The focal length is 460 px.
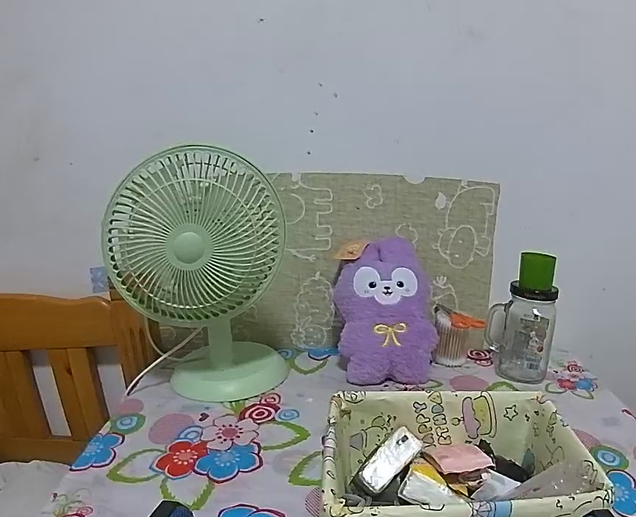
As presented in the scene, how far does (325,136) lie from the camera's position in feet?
2.275

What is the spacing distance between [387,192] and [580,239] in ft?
1.130

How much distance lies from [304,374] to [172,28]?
1.979 ft

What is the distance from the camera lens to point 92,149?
702mm

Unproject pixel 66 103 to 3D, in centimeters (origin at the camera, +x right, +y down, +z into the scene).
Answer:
(-44.2, -29.9, 68.7)

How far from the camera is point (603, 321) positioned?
2.358 ft

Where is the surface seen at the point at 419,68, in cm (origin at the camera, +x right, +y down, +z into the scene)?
(14.5, -30.8, 66.7)

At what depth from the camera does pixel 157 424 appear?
512 millimetres

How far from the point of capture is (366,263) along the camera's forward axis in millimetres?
662

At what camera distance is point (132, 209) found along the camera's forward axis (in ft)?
1.596

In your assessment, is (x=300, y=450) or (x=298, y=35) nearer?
(x=300, y=450)

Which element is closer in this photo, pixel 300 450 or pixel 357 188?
pixel 300 450

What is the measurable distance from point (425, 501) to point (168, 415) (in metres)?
0.378

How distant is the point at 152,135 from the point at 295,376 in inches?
17.74

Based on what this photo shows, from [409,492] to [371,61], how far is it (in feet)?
2.023

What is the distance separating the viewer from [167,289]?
50.1cm

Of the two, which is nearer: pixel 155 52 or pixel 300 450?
pixel 300 450

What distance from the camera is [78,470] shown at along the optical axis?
41.3 cm

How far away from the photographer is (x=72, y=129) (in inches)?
27.39

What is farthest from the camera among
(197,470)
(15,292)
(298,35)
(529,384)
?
(15,292)

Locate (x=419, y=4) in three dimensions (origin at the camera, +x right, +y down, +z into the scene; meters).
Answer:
(0.141, -0.422, 0.647)

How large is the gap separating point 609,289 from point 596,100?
347 mm

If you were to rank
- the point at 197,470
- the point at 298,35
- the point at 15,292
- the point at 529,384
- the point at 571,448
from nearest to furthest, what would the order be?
the point at 571,448, the point at 197,470, the point at 529,384, the point at 298,35, the point at 15,292
